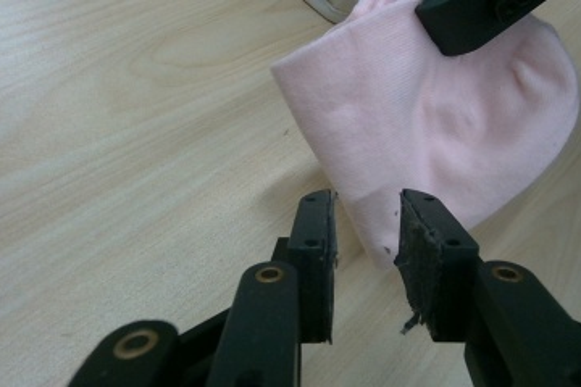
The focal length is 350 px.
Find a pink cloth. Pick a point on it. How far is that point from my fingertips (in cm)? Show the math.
Where the fingertips would meet: at (368, 216), depth ≈ 11.4 cm
Pink cloth: at (434, 124), depth ≈ 12.3 cm
Ahead = object depth − fingertip depth = 12.3 − 11.4 = 0.9 cm
Right of the fingertips ≈ 2.4 cm
Down from the fingertips ≈ -3.2 cm
Distance = √(ahead² + right² + down²) = √(0.9² + 2.4² + (-3.2)²) = 4.1 cm
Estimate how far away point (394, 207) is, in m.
0.12
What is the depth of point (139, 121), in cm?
15.3
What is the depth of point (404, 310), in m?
0.14
